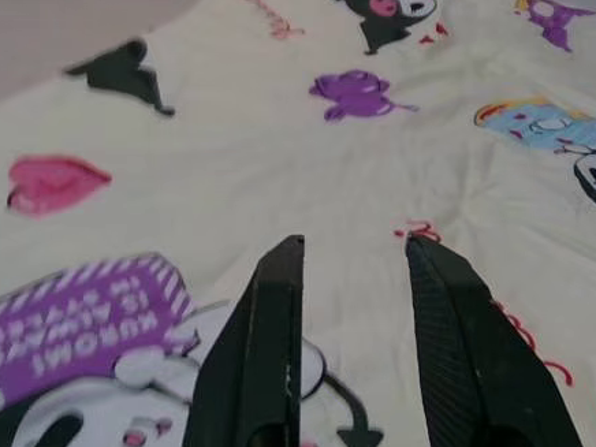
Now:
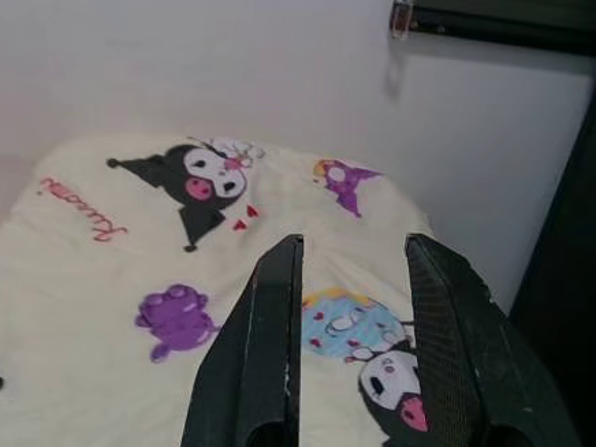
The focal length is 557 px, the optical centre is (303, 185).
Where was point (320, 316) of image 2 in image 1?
[522, 116]
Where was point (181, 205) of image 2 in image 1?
[362, 19]
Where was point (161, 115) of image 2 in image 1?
out of view
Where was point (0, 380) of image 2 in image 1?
[172, 110]
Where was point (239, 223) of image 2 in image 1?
[427, 38]
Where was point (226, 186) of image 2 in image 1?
[413, 6]
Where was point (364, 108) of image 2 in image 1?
out of view
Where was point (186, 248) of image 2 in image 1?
[366, 52]
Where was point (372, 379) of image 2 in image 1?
[592, 170]
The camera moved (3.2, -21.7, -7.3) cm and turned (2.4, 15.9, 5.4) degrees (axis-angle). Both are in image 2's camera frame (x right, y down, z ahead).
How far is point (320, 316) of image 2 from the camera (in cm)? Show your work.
In image 1: (522, 116)
Lens distortion: small
Corrected for the turn = (522, 116) rotated by (-2.4, -15.9, -5.4) degrees = (351, 131)
Disparity in y = 131 − 316 = -185 px
Pixels from centre = 131 − 185 = -54 px
Depth = (focal length × move down − pixels from centre × move ahead) / disparity = (557 × (-21.7) − (-54) × (-7.3)) / (-185) = (-12086.9 − 394.2) / (-185) = -12481.1 / (-185) = 67.5 cm
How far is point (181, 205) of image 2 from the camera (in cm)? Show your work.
In image 1: (362, 19)
Lens distortion: small
Corrected for the turn = (362, 19) rotated by (-2.4, -15.9, -5.4) degrees = (192, 45)
Disparity in y = 45 − 205 = -160 px
Pixels from centre = 45 − 185 = -140 px
Depth = (focal length × move down − pixels from centre × move ahead) / disparity = (557 × (-21.7) − (-140) × (-7.3)) / (-160) = (-12086.9 − 1022) / (-160) = -13108.9 / (-160) = 81.9 cm
